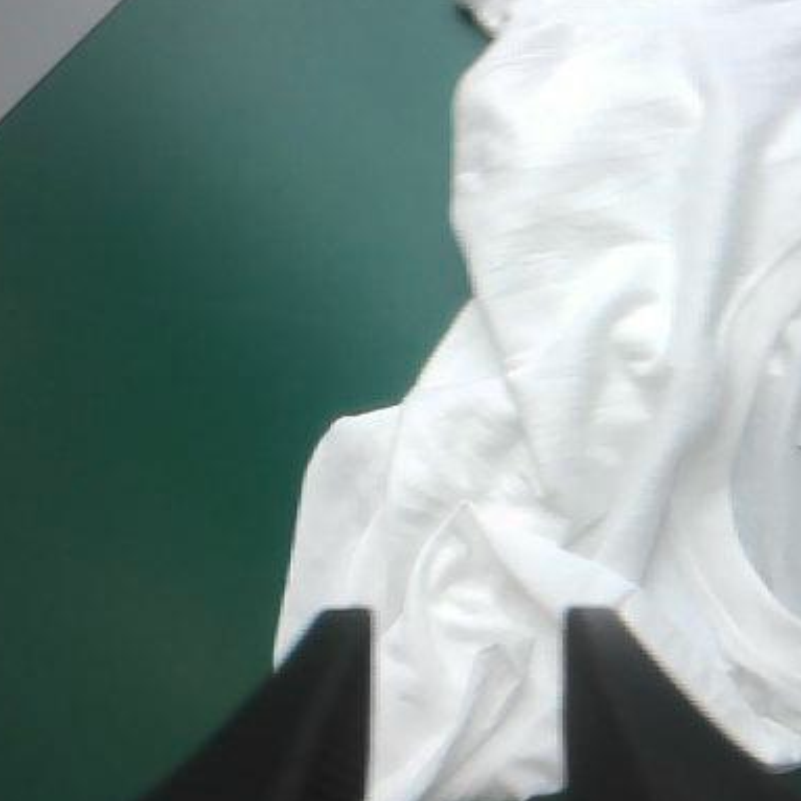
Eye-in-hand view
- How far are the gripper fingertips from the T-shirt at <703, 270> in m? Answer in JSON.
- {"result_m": 0.324}
